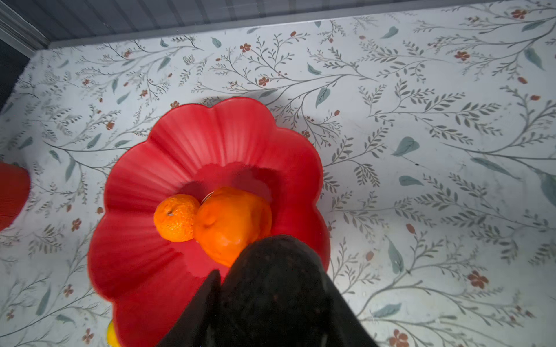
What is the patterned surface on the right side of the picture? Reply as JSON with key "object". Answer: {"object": "white tablecloth or table covering with a leaf and flower print"}
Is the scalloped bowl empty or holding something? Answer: holding something
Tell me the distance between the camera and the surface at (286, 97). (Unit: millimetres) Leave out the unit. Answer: 279
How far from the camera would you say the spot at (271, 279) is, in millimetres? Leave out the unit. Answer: 74
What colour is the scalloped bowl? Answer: red
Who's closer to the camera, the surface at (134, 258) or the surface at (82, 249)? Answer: surface at (134, 258)
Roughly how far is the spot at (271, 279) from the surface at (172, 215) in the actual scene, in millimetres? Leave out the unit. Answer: 171
